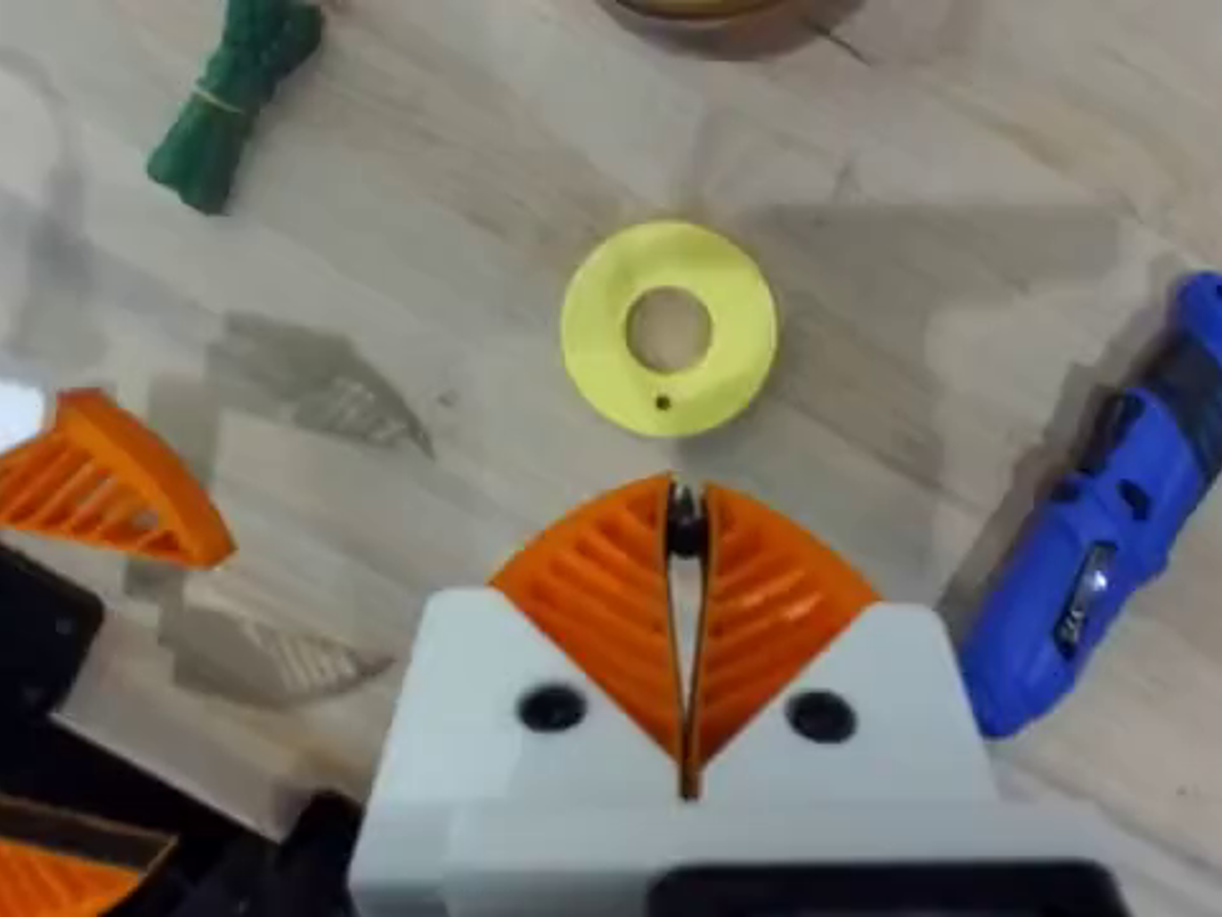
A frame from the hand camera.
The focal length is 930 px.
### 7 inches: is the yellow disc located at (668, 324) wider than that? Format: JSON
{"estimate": false}

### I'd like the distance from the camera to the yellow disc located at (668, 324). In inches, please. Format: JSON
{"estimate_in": 15.5}

